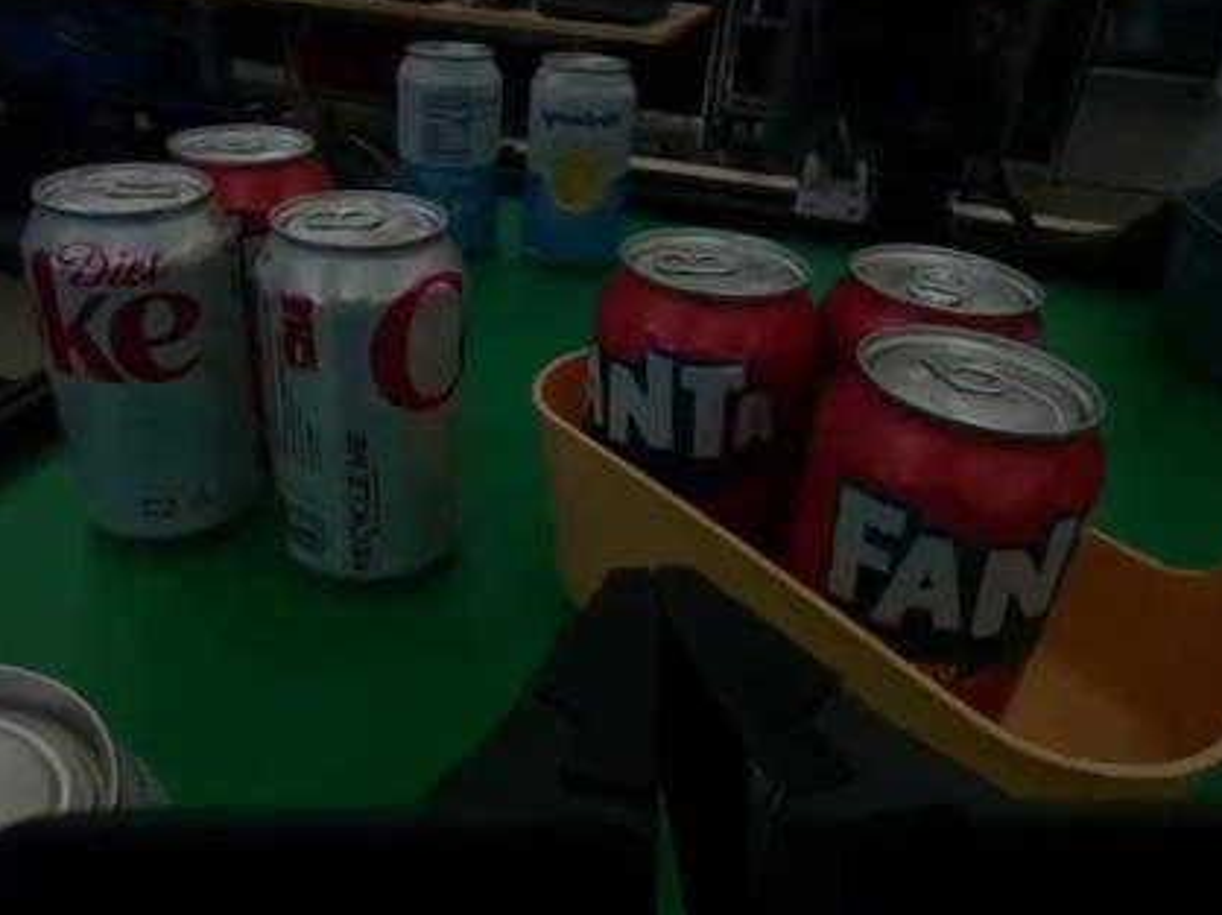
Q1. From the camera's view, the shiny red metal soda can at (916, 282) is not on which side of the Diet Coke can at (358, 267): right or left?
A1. left

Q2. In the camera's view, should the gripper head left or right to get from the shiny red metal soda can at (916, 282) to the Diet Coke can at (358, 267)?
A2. left

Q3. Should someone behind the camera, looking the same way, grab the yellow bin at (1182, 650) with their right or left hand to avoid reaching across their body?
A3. right

